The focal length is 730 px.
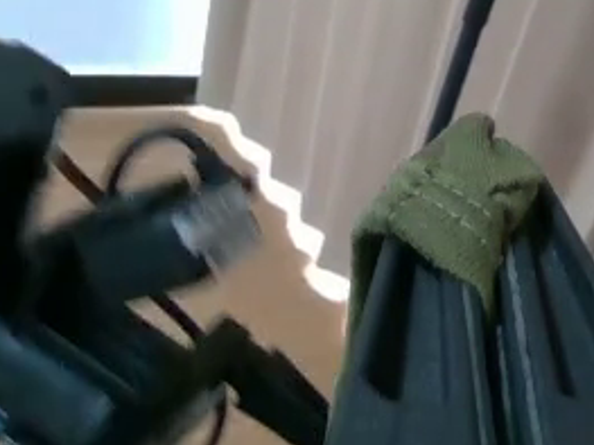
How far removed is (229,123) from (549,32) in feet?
3.352

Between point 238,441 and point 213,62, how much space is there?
0.860 metres

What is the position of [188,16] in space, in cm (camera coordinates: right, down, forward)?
(-25.7, -50.2, 184.4)

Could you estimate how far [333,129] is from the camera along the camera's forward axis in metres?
1.278

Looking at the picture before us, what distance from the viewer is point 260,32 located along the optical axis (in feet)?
4.746

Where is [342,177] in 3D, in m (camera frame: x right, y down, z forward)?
(0.082, -0.079, 1.289)

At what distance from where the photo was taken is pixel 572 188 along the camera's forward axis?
792 millimetres

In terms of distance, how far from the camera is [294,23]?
1.325 metres

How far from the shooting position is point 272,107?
1477mm

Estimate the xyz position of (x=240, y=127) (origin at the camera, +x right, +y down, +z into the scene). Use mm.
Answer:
(-116, -207, 1637)

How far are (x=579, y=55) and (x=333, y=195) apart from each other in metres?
0.667

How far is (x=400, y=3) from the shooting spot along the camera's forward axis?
100.7 centimetres

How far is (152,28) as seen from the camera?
6.007ft

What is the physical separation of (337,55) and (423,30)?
10.70 inches

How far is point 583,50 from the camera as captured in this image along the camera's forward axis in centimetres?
70.4

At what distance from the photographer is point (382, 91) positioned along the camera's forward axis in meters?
1.099
